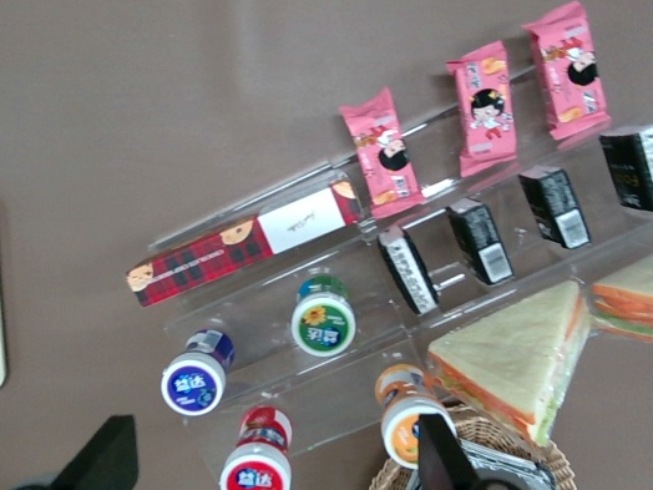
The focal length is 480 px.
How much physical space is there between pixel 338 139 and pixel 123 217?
0.886 ft

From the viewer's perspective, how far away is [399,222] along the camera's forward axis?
496mm

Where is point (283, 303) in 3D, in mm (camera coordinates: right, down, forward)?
(-49, 66, 543)

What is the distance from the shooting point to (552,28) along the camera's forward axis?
0.472 m

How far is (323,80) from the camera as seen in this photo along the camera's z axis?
0.540 meters

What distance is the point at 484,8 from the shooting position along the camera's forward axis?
52.8cm

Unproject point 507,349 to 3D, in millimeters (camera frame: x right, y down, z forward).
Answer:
(144, 83, 383)

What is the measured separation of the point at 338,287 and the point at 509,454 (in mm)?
303

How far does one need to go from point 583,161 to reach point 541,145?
1.84 inches

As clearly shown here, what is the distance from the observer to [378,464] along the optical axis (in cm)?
62.6

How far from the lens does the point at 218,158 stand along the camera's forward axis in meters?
0.554

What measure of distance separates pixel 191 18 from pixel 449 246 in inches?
15.13

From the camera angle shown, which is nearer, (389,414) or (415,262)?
(389,414)

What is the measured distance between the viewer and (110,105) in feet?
1.778

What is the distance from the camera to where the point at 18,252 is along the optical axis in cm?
57.1

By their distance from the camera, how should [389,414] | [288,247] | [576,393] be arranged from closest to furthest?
1. [389,414]
2. [288,247]
3. [576,393]

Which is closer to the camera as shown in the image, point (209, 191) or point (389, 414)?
point (389, 414)

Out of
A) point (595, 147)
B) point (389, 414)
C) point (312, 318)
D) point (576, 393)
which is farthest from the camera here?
point (576, 393)

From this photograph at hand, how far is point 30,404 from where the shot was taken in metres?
0.606

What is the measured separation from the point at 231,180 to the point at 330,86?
15.5 cm

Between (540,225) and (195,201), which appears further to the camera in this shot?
(195,201)

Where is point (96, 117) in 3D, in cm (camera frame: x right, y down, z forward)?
(-26.5, -14.6, 54.4)

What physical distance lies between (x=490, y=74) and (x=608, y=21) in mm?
174
